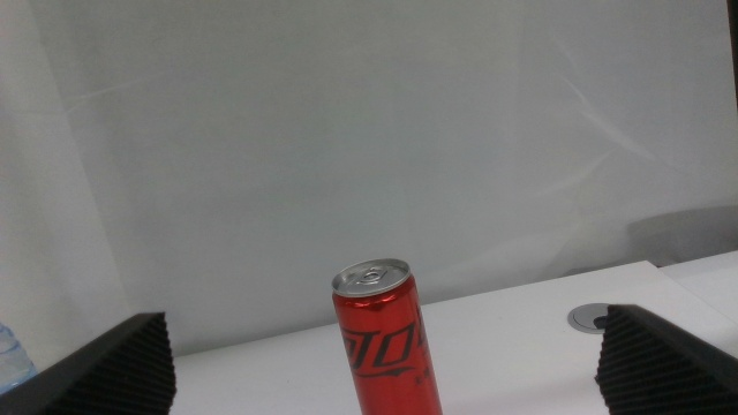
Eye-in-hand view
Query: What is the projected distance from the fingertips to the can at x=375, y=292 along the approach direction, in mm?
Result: Something like 164 mm.
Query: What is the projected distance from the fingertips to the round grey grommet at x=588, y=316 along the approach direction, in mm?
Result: Something like 342 mm.
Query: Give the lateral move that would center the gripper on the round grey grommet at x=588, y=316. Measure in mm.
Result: Best guess: 206 mm right.
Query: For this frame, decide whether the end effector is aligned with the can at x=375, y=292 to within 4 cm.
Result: No.
